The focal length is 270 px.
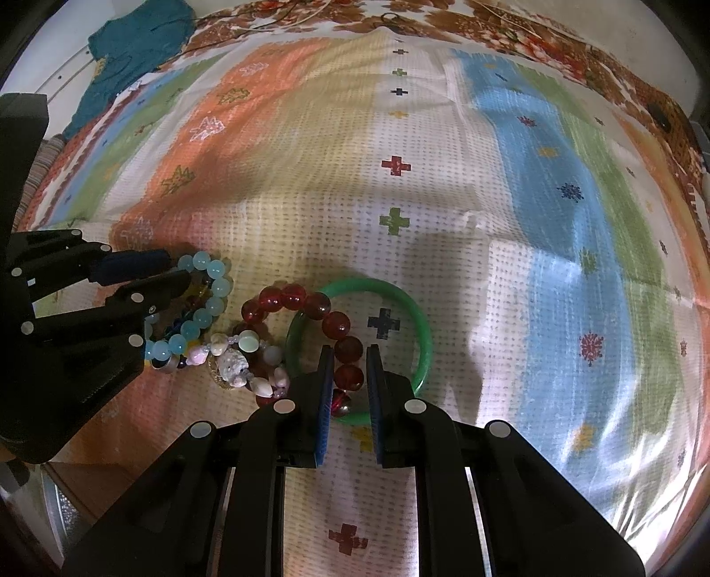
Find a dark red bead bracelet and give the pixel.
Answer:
[337, 324]

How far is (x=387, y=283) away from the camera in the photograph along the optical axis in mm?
139

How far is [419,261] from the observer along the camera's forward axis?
142 millimetres

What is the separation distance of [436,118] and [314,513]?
0.941 ft

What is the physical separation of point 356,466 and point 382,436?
61 mm

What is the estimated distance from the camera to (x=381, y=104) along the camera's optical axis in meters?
0.20

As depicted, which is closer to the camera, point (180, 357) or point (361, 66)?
point (180, 357)

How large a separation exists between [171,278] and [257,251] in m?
0.06

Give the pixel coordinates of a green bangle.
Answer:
(422,329)

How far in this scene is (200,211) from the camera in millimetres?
157

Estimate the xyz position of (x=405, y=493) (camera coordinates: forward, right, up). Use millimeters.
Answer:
(101, 24, -95)

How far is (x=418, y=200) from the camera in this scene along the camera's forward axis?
0.15 meters

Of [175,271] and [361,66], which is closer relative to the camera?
[175,271]

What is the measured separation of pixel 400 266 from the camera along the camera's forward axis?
144 mm

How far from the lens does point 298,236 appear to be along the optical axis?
6.05 inches

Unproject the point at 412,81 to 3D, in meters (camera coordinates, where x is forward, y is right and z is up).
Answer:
(0.221, 0.062, 0.222)

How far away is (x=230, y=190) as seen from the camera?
0.17 m

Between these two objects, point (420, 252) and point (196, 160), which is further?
point (196, 160)

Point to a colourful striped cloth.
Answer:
(444, 200)

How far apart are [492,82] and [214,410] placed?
0.42m
